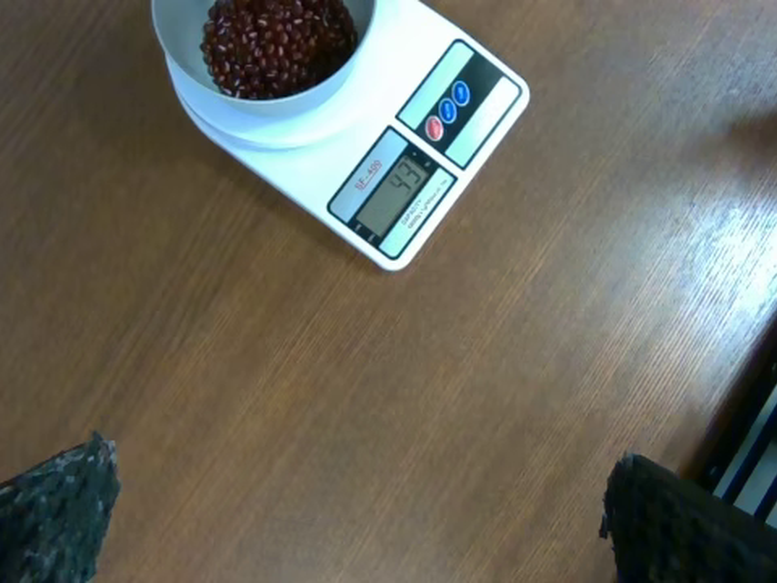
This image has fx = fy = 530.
### Is the blue button at [460, 91] on the gripper's right or left side?
Right.

### Report the blue button at [460, 91]'s offset above or below the gripper's aim line in the end effector's frame.
Up by 0.040 meters.

### I'd like the distance from the camera to the blue button at [460, 91].
0.338 meters.

